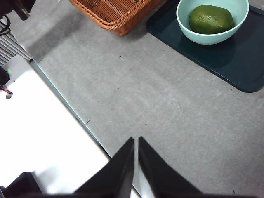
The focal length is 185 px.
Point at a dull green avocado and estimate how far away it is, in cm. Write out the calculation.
Pixel: (211, 19)
Edges: (189, 17), (234, 22)
Apparent span = √((234 − 189)² + (22 − 17)²) = 45 px
Real span ≈ 7.9 cm
Depth = focal length × real span ÷ apparent span = 185 × 7.9 ÷ 45 = 32.5 cm
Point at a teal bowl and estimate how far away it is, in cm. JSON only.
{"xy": [206, 39], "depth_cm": 31.8}
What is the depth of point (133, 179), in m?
0.309
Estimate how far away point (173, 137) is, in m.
0.318
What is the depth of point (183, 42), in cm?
38.0
